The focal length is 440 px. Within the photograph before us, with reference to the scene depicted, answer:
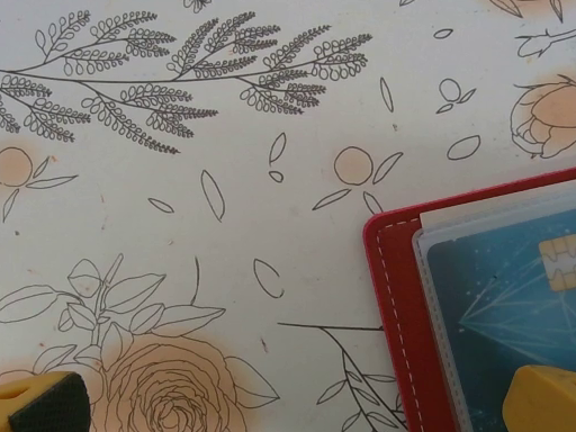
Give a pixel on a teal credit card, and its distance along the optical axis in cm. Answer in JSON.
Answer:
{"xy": [519, 306], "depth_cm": 9.8}

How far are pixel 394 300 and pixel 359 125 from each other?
0.042 meters

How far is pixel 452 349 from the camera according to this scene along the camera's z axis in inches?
3.91

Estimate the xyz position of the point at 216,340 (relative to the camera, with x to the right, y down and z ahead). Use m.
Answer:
(-0.018, 0.031, 0.109)

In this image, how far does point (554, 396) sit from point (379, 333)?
0.123 ft

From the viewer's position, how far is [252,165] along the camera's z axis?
109 mm

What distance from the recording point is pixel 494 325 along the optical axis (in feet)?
0.323

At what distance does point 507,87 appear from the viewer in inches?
4.03

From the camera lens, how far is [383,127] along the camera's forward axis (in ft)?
0.347

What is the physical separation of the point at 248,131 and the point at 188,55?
0.082 ft

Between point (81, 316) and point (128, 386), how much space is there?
0.072 feet

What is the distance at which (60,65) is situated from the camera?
11.7 centimetres

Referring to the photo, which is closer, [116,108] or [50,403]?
[50,403]

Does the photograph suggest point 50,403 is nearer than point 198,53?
Yes

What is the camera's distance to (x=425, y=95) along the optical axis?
10.5 cm

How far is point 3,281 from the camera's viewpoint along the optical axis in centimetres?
11.7

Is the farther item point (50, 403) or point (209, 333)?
point (209, 333)

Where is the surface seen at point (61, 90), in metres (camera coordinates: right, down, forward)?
(-0.060, -0.033, 0.117)
